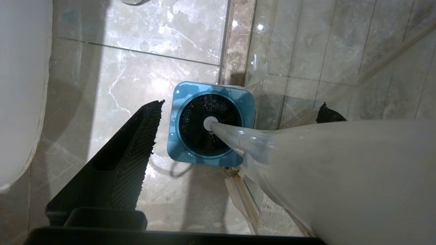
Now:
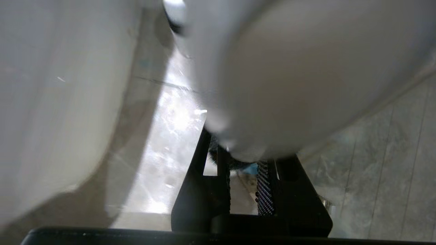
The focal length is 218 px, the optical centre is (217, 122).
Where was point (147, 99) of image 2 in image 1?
[85, 69]
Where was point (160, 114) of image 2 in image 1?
[105, 87]
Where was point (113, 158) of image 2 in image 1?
[51, 148]
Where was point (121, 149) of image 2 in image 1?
[60, 136]
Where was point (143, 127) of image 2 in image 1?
[84, 106]
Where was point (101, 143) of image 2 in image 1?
[30, 131]
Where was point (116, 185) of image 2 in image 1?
[62, 179]
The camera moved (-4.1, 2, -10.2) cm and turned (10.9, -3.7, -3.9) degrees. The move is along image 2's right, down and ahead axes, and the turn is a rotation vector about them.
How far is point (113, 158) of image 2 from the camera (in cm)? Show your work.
Match in image 1: (51, 148)
Lens distortion: small
Corrected for the turn = (51, 148) rotated by (-10.9, 3.7, 3.9) degrees = (64, 178)
Shift in x = 64 - 113 = -49 px
Pixels from centre = 64 - 217 = -153 px
Depth = (focal length * move right - pixels from centre * move ahead) / shift = (218 * (-4.1) - (-153) * (-10.2)) / (-49) = (-893.8 - 1560.6) / (-49) = -2454.4 / (-49) = 50.1 cm
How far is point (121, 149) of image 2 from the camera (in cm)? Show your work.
Match in image 1: (60, 136)
Lens distortion: small
Corrected for the turn = (60, 136) rotated by (-10.9, 3.7, 3.9) degrees = (75, 167)
Shift in x = 75 - 121 = -46 px
Pixels from centre = 75 - 217 = -142 px
Depth = (focal length * move right - pixels from centre * move ahead) / shift = (218 * (-4.1) - (-142) * (-10.2)) / (-46) = (-893.8 - 1448.4) / (-46) = -2342.2 / (-46) = 50.9 cm
